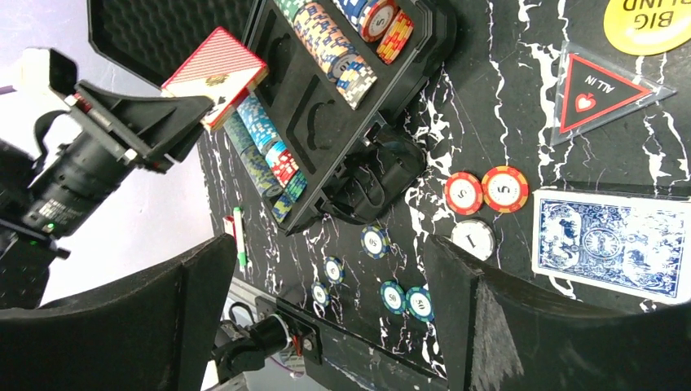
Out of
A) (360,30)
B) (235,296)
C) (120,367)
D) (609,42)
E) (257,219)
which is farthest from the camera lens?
(235,296)

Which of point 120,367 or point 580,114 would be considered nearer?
point 120,367

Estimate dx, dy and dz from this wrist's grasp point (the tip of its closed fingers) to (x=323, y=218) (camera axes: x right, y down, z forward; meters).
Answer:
(-0.024, 0.010, 0.341)

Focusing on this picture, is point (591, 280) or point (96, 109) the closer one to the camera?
point (591, 280)

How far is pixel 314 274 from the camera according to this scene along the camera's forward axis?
0.535 metres

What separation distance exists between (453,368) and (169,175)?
79.0 centimetres

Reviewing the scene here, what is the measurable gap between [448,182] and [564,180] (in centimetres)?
9.6

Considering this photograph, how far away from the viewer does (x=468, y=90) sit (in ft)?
0.988

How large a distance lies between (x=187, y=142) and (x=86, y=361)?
359mm

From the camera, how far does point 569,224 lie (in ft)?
0.815

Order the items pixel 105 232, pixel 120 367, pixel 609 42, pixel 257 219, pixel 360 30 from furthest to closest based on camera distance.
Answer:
pixel 105 232 → pixel 257 219 → pixel 360 30 → pixel 609 42 → pixel 120 367

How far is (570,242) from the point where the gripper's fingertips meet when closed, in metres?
0.197

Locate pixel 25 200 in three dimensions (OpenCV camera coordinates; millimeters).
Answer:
(-295, 2, 321)

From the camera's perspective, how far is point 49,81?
1.104 feet

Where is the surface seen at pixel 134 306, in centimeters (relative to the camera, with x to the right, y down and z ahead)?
(-4.7, 2.4, 7.8)

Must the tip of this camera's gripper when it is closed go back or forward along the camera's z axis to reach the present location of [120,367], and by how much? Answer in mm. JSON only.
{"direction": "back", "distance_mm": 76}

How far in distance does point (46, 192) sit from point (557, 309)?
0.418 metres

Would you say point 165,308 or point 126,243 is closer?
point 165,308

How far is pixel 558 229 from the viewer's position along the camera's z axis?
255mm

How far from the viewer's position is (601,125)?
23.8 centimetres

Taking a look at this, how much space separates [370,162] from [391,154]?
0.096ft

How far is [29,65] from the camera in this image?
1.112 feet

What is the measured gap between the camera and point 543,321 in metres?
0.059

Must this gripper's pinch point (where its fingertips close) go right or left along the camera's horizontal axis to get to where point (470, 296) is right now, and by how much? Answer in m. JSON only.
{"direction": "right", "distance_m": 0.040}

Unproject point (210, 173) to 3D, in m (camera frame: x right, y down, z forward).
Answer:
(-0.287, -0.055, 0.748)

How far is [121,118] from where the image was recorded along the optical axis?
342mm

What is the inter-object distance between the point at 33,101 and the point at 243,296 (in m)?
0.524
